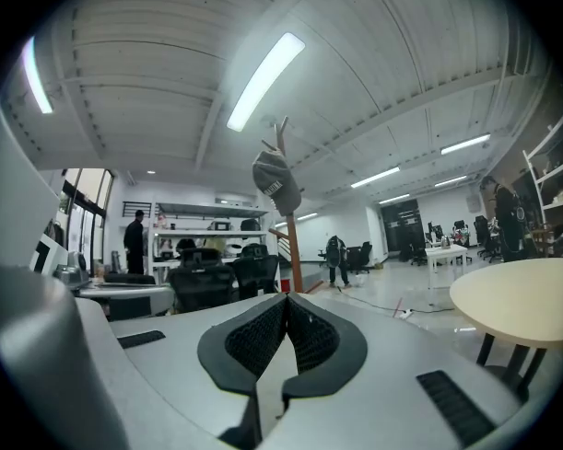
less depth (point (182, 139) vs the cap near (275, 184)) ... cap near (275, 184)
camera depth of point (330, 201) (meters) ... 4.6
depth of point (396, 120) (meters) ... 1.3
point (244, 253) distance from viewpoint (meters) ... 1.5
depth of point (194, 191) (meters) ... 3.5
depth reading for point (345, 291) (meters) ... 2.8
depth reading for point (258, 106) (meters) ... 1.5
